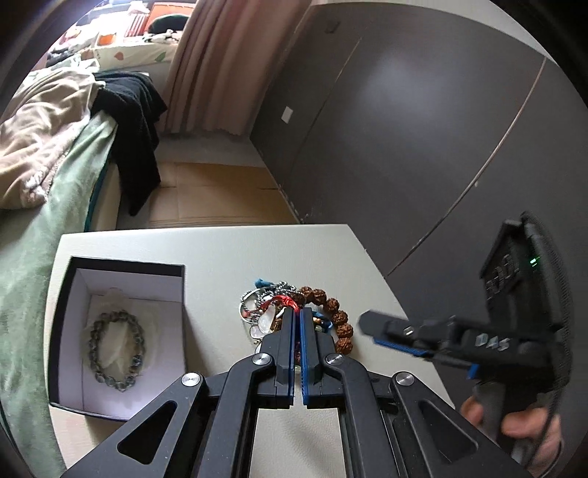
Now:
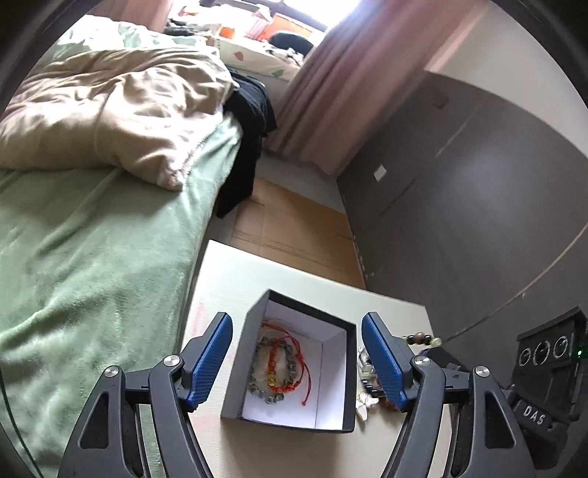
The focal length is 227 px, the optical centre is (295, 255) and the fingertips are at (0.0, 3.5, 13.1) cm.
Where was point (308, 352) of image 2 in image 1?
[165, 318]
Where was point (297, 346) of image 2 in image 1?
[146, 314]
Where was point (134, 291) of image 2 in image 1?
[10, 308]
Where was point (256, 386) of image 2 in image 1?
[102, 374]
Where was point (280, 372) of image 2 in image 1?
[125, 350]
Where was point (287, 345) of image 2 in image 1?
[128, 315]
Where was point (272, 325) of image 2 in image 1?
[111, 298]
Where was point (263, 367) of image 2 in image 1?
[108, 349]
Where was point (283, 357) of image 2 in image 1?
[126, 332]
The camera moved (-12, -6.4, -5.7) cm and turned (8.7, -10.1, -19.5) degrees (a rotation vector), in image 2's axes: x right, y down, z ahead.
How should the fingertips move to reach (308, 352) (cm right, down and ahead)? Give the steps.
In image 1: (165, 318)
Lens distortion: too large to triangulate
Depth by eye ≈ 23.8 cm
Right of the camera ≈ 1.4 cm
Down from the camera ≈ 10.9 cm
Offset = (right, down, depth) - fingertips = (1.4, 10.9, 23.8) - (0.0, 3.5, 13.1) = (1.4, 7.4, 10.7) cm
Between the fingers? no
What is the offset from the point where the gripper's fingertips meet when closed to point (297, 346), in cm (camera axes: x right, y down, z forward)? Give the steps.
In image 1: (146, 314)
Lens distortion: too large to triangulate
Depth by eye ≈ 23.0 cm
Right of the camera ≈ 0.1 cm
Down from the camera ≈ 9.8 cm
Offset = (right, down, depth) - fingertips = (0.1, 9.8, 23.0) - (0.0, 3.5, 13.1) = (0.1, 6.3, 9.9) cm
Between the fingers? no
